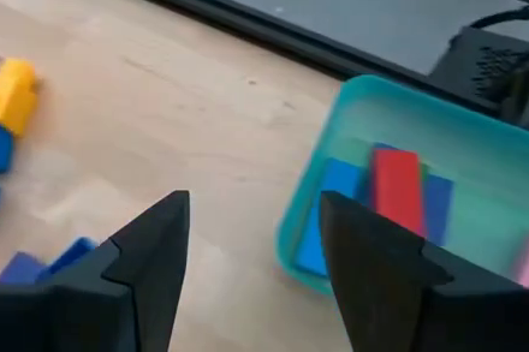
**Please state the horizontal and vertical adjustment that aligns the gripper's axis with the teal tray at 486,250.**
Right: 162 mm and down: 100 mm

**You're trying to reach the red bar at 396,190. Move left or right?**
Right

**fingertips to the red bar at 396,190, forward component along the approach axis only?**
107 mm

**How far ahead of the fingertips, in the direction they point, is the teal tray at 486,250?**
112 mm

